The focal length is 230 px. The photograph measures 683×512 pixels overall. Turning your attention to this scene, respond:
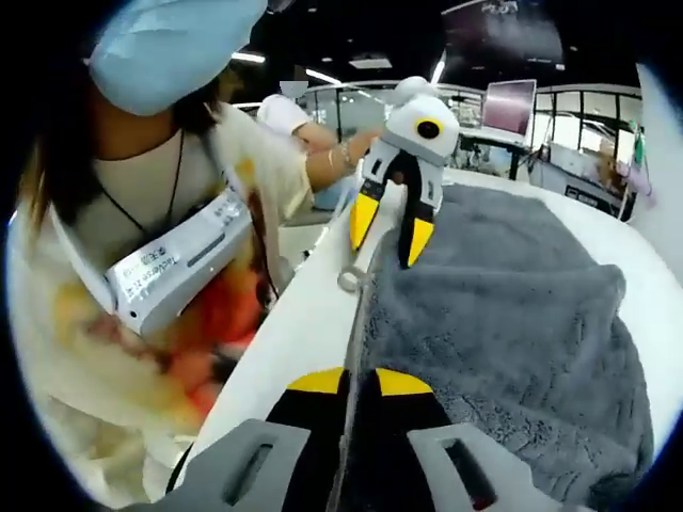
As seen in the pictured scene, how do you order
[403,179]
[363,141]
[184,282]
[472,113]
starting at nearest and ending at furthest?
[184,282] → [403,179] → [363,141] → [472,113]

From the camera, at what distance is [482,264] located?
203mm

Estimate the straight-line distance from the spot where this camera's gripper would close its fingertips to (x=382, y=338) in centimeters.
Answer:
2.0

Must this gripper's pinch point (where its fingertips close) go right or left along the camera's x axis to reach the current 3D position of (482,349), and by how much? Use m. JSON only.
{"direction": "right", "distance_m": 0.079}

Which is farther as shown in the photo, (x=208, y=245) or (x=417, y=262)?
(x=417, y=262)

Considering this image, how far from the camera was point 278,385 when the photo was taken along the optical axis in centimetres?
12.0

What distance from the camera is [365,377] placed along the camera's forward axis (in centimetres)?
11.5

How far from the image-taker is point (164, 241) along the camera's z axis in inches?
5.27

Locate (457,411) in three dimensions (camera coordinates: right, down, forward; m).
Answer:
(0.056, 0.078, 0.094)

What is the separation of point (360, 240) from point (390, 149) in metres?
0.113

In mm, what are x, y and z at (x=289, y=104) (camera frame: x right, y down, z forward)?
(-256, -647, 706)

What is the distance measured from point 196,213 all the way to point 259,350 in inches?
5.47

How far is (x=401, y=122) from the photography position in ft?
0.626

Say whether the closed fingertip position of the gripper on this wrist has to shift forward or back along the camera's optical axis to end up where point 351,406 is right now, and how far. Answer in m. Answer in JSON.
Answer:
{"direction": "back", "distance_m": 0.031}

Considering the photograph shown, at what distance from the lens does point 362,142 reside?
30.6 cm

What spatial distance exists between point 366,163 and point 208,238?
0.168 meters

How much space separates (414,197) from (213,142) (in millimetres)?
237

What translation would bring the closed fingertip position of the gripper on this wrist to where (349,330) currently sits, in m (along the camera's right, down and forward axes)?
(-0.014, -0.009, 0.030)

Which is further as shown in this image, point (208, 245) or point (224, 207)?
point (224, 207)

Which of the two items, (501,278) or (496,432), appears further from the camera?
(501,278)

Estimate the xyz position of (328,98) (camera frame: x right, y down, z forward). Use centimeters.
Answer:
(-71.7, -466.4, 501.2)

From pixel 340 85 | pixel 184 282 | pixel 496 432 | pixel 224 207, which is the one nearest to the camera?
pixel 496 432

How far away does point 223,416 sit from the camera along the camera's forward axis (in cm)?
9.8

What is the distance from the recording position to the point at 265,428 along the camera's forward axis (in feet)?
0.181

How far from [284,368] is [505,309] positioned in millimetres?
176

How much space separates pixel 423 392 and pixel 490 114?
1031mm

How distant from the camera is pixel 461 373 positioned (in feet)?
0.381
